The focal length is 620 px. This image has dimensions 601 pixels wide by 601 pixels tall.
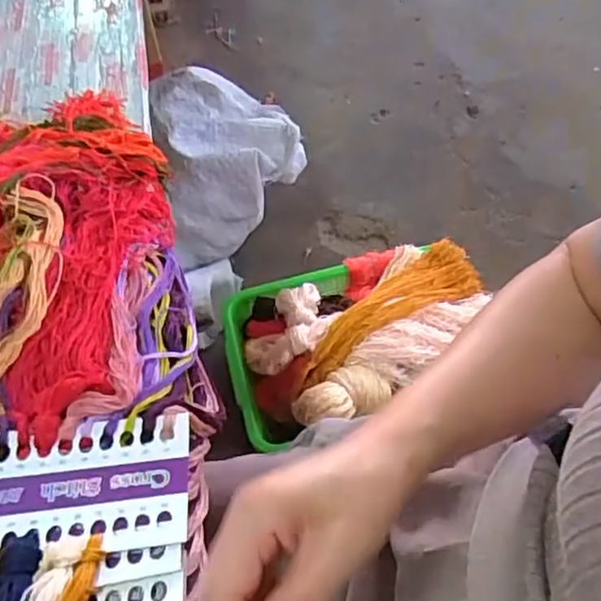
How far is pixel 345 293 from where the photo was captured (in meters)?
1.160

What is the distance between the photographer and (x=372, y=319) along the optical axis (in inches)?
39.12

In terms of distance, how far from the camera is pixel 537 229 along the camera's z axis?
1.335 meters

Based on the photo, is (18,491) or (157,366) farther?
(157,366)

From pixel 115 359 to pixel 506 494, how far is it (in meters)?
0.288

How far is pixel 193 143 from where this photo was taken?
1056 mm

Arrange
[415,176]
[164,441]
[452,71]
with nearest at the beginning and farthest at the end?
[164,441]
[415,176]
[452,71]

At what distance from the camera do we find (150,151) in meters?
0.591

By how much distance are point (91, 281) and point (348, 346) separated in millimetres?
545

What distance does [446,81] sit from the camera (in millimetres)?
1588

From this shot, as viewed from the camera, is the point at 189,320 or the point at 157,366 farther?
the point at 189,320

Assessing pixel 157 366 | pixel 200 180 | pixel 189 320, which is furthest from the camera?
pixel 200 180

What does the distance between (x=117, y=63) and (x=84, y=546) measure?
0.533 metres

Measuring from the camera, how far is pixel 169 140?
3.430 ft

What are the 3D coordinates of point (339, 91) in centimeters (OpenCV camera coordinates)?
(10.3, -54.5, 157.7)

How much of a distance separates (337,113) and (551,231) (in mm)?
594

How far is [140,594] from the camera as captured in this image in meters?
0.381

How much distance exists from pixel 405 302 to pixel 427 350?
9.3 cm

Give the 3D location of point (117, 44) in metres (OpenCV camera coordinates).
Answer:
(-0.216, -0.306, 0.727)

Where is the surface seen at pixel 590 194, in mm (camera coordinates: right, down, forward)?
(640, -237, 1341)

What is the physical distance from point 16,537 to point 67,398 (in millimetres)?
89

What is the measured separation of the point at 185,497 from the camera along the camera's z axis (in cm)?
40.9

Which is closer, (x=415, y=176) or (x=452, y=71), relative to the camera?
(x=415, y=176)
